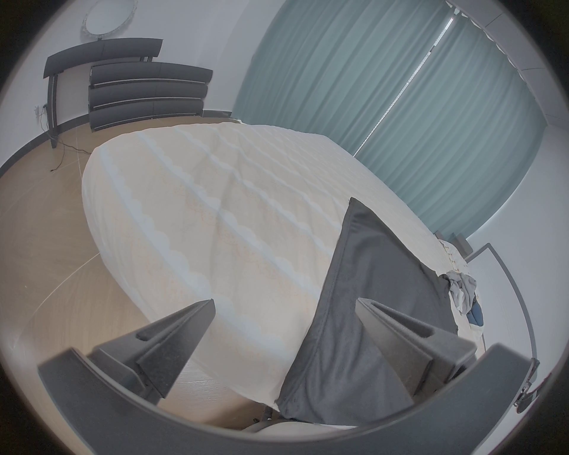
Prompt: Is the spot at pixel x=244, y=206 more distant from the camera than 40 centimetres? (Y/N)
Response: N

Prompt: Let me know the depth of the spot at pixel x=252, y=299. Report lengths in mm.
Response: 137 millimetres

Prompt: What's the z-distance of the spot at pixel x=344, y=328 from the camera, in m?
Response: 0.15 metres

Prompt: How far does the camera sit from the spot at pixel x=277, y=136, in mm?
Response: 491 millimetres

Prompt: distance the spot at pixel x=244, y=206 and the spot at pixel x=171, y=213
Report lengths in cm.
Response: 9 centimetres

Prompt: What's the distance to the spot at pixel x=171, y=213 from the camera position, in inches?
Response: 6 inches

